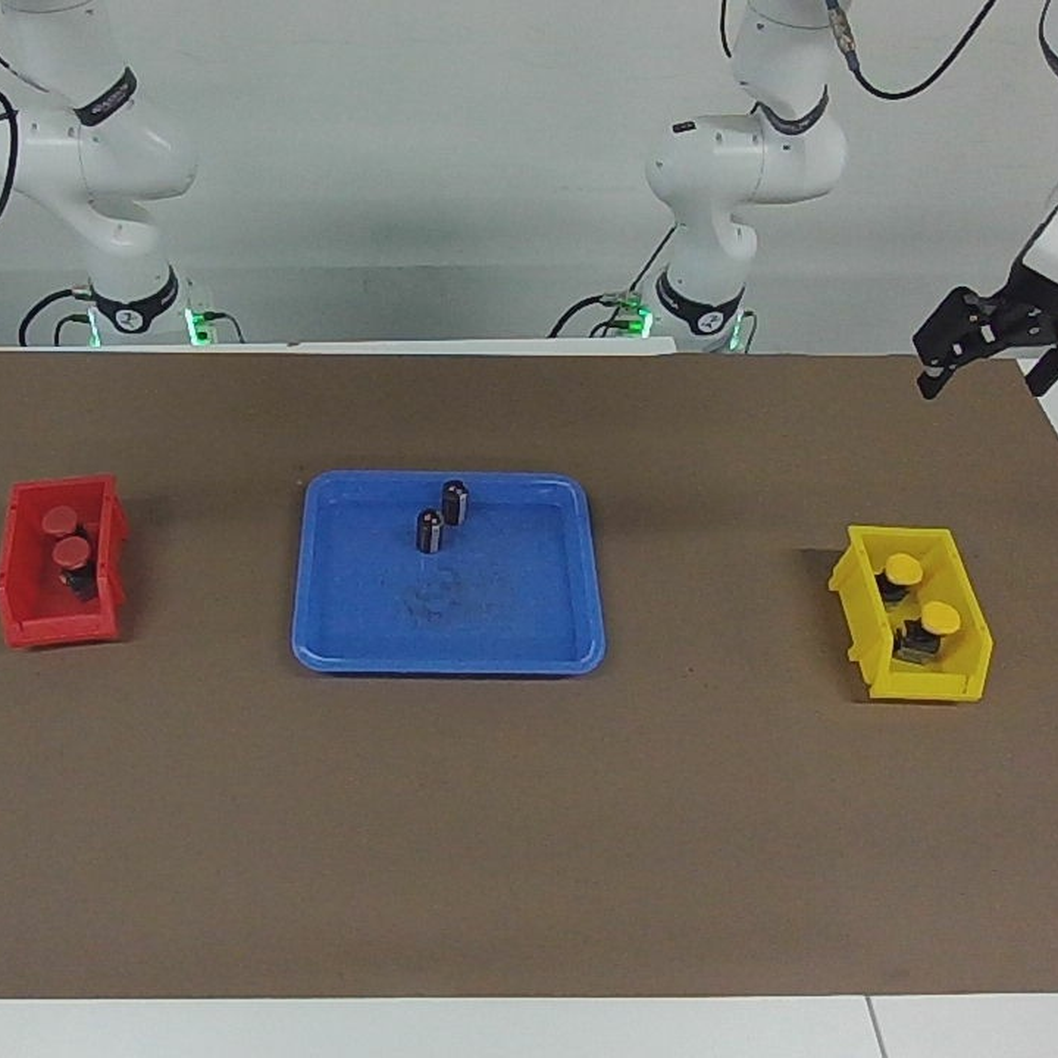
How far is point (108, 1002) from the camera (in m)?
0.777
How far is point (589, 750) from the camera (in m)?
0.921
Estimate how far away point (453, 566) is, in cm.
104.5
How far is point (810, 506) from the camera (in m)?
1.100
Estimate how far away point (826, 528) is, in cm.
108.1
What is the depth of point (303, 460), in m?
1.135
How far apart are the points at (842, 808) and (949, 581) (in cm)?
28.6
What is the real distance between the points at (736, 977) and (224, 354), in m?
0.950
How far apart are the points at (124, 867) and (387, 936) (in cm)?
25.5
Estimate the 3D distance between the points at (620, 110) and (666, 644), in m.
1.088
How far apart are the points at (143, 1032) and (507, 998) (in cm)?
31.3
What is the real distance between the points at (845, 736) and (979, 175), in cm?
138.9
